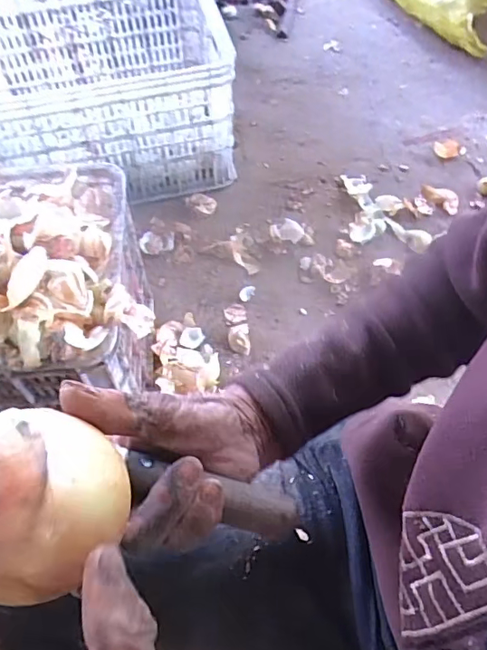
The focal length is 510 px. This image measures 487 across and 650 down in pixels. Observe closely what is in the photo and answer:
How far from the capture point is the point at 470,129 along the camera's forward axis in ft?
4.278

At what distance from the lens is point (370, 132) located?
1.300 metres

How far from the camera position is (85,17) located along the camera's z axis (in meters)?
1.236

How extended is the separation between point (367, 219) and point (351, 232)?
0.195 feet

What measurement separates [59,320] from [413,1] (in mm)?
1538

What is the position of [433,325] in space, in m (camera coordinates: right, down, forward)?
(0.127, 0.001, 0.340)

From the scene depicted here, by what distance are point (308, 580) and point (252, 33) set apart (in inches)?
66.48

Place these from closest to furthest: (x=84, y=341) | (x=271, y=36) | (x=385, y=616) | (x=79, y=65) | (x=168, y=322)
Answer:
1. (x=385, y=616)
2. (x=84, y=341)
3. (x=168, y=322)
4. (x=79, y=65)
5. (x=271, y=36)

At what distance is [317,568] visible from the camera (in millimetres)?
369

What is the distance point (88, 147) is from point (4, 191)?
0.968 ft

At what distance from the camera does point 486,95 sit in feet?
4.456

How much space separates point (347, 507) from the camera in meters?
0.394

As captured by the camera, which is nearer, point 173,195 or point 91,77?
point 173,195

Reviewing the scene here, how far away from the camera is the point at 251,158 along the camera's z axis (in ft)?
4.250

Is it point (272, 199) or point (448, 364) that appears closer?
point (448, 364)

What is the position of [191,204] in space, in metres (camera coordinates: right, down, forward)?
(-0.116, -0.268, 1.157)

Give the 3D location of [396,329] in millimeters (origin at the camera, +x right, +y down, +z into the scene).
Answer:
(103, 3, 343)

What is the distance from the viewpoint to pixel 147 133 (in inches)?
41.69

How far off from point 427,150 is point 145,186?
2.200 ft

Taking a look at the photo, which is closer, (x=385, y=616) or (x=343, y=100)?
(x=385, y=616)

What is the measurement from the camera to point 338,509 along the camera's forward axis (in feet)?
1.289

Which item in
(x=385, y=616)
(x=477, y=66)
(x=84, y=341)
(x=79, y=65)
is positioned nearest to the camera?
(x=385, y=616)

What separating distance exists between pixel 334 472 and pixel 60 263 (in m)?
0.412
